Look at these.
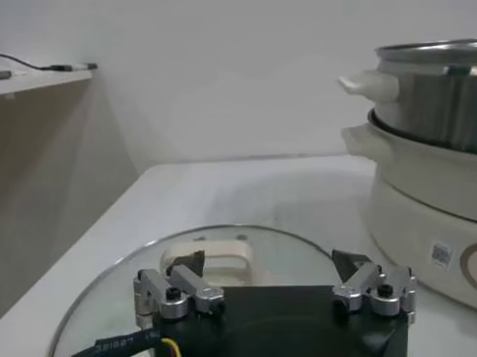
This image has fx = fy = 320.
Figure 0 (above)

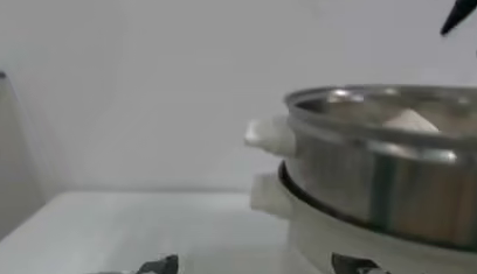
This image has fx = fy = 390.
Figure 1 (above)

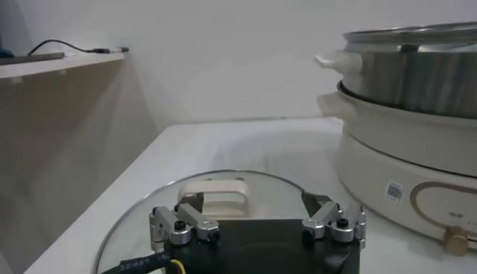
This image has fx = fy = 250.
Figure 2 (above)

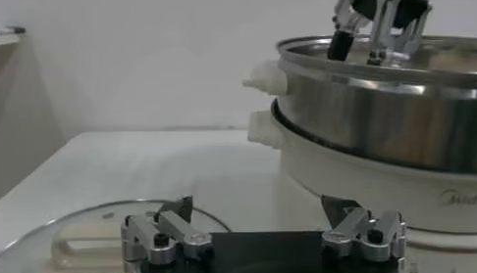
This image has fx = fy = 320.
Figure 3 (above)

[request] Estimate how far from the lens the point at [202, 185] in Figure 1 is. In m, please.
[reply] 0.732 m
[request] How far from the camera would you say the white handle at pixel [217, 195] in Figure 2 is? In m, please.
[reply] 0.312 m
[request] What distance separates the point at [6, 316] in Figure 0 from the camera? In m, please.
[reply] 0.333 m
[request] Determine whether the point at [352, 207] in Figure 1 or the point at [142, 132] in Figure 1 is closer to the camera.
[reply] the point at [352, 207] in Figure 1
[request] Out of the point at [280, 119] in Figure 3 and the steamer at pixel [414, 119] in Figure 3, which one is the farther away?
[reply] the point at [280, 119] in Figure 3
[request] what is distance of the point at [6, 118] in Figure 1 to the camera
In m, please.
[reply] 0.725 m
